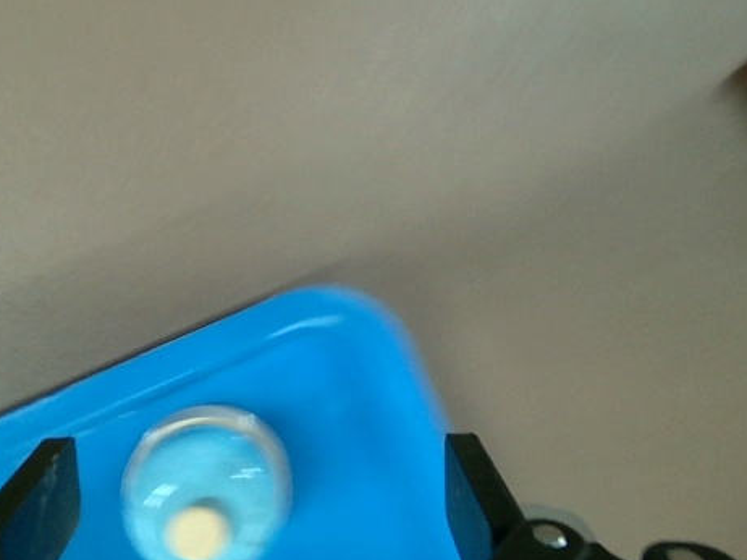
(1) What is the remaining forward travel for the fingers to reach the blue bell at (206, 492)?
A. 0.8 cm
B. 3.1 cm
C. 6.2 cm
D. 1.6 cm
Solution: C.
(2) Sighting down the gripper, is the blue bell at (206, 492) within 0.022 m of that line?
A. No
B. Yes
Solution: A.
